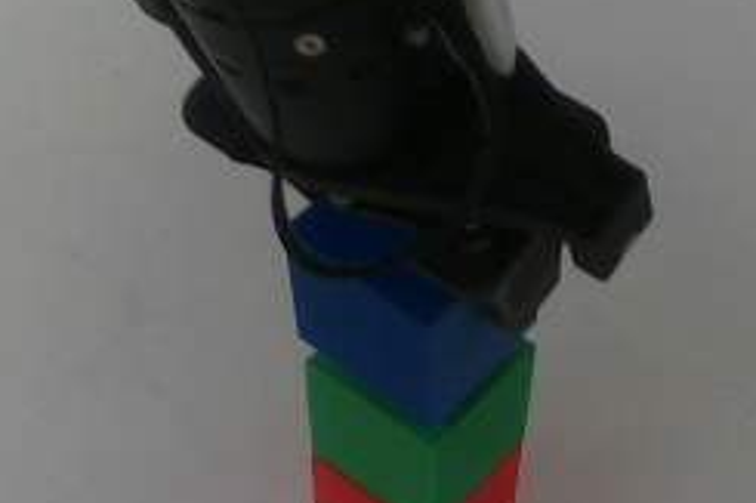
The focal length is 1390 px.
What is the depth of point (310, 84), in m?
0.264
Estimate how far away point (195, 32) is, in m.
0.259
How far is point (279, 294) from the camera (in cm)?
55.0
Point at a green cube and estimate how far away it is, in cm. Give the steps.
Pixel: (415, 464)
Opposite edges: (312, 448), (521, 433)
Span in pixels = sqrt((521 - 312)**2 + (448 - 433)**2) = 210 px
True span ~ 6.6 cm
Depth = focal length * true span / span in pixels = 1390 * 6.6 / 210 = 43.7 cm
